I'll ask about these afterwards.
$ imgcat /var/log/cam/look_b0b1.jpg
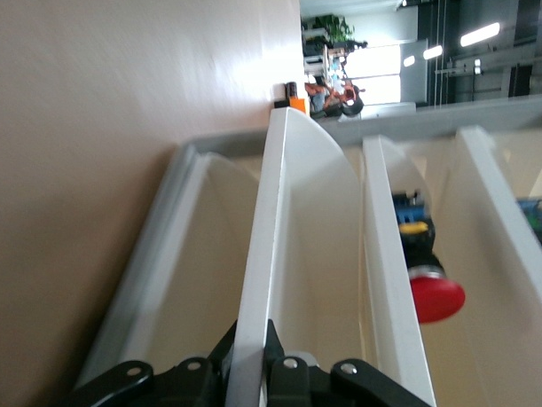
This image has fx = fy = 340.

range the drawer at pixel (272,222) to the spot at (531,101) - 20.7 cm.
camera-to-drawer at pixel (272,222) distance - 19.8 cm.
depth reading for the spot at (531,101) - 24.1 cm.
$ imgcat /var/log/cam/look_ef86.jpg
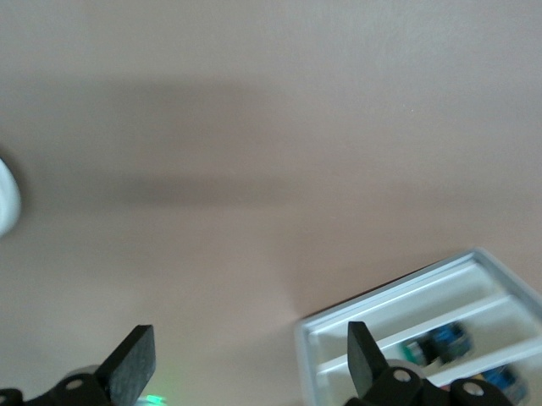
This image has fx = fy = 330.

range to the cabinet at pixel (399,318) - 44.8 cm.
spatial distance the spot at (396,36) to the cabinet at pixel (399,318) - 35.1 cm.
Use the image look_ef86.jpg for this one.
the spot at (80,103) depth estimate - 35.0 cm.
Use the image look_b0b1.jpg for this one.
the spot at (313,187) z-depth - 27.9 cm.
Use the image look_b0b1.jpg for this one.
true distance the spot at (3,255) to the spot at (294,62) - 113.4 cm.
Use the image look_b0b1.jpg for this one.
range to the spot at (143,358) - 17.4 cm.
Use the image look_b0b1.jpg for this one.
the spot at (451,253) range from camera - 25.0 cm.
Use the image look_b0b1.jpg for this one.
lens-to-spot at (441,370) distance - 22.7 cm.
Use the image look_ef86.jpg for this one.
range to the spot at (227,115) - 36.2 cm.
